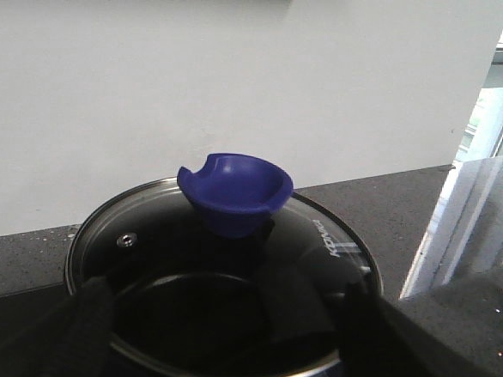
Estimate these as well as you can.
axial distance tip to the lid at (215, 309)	7.0 cm
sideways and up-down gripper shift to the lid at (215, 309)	0.5 cm left and 5.2 cm down
